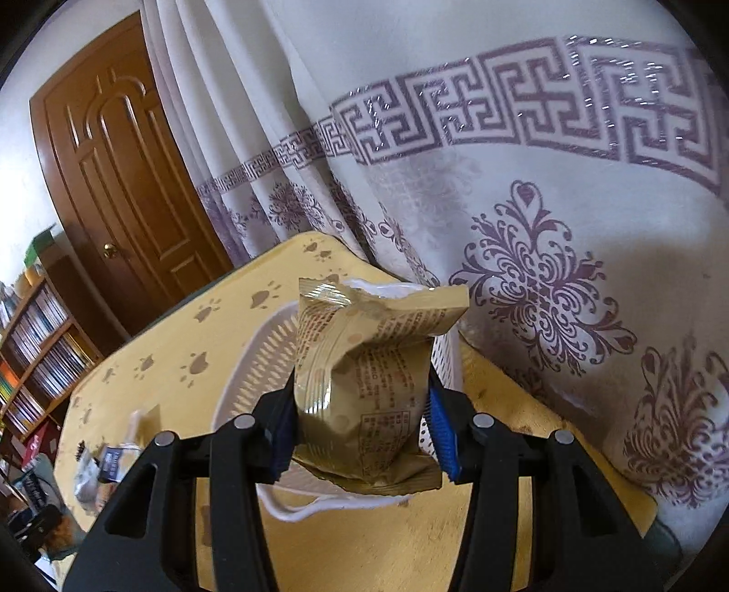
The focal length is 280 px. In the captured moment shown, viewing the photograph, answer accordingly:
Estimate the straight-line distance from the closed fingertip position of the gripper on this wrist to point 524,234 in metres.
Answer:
0.118

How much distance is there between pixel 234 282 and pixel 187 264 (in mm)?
883

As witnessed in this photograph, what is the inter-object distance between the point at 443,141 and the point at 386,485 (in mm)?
173

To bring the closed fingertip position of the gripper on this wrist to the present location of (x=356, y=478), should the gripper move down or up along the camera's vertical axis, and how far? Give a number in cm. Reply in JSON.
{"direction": "down", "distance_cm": 2.9}

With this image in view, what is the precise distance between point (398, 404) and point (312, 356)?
3.5 cm

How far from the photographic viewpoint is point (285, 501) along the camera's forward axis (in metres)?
0.115

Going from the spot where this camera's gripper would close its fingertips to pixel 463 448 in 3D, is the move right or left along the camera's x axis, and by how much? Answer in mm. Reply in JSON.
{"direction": "right", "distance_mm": 28}

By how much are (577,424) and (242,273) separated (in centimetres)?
56.7

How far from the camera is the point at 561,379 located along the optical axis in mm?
163

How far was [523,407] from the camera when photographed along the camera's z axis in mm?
161

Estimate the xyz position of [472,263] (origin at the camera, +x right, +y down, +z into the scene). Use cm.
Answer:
(7.8, -2.4, 18.6)

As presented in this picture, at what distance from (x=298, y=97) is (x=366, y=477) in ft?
1.279

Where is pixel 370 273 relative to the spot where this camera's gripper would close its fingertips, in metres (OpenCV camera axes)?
(0.011, -0.070, 0.245)

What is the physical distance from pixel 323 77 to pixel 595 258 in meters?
0.189

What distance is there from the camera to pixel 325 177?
1.138 feet

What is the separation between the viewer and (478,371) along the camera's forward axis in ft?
0.652

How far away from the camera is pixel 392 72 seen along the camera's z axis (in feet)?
0.392

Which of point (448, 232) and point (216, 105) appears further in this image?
point (216, 105)

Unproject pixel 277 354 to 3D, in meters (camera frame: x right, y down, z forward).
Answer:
(-0.074, 0.049, 0.233)

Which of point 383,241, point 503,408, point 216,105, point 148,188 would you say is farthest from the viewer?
point 148,188

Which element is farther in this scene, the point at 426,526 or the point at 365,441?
the point at 426,526

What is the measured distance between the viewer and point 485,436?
0.223 feet

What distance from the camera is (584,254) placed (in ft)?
0.339

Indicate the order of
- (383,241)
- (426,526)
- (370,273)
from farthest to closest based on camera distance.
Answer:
(370,273) → (383,241) → (426,526)

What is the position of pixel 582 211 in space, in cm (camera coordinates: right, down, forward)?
(9.8, -3.9, 9.2)

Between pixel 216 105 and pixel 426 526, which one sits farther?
pixel 216 105

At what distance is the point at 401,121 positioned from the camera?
13.7 cm
